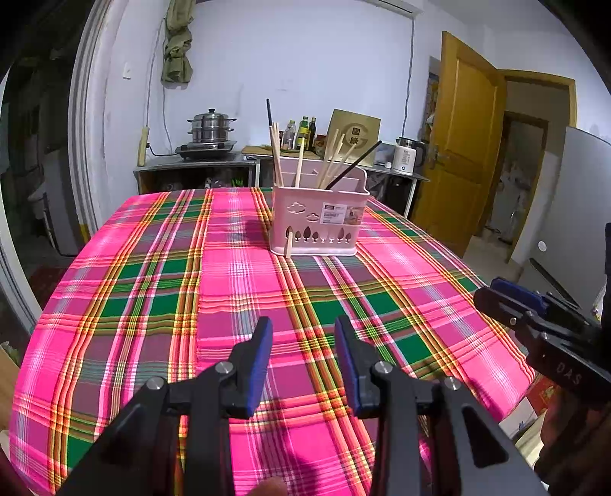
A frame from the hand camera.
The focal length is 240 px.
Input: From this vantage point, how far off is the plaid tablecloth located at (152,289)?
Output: 26.1 cm
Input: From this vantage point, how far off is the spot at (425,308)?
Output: 29.3 cm
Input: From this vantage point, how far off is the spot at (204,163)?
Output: 109.3 cm
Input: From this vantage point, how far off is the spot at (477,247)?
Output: 240.7 cm
